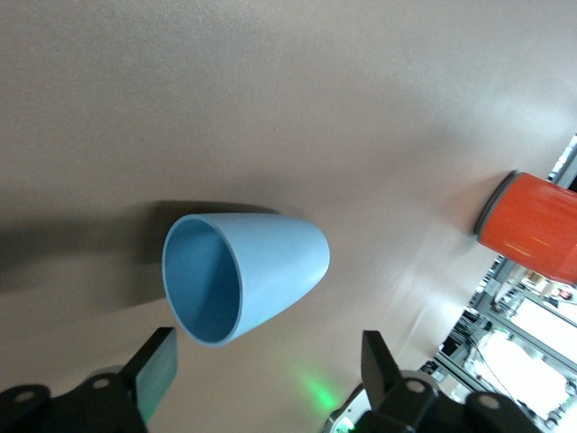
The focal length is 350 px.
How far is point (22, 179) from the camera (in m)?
0.146
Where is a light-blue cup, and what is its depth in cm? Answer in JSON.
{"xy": [263, 265], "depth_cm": 18.0}
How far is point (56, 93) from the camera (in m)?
0.139
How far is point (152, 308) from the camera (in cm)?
22.9
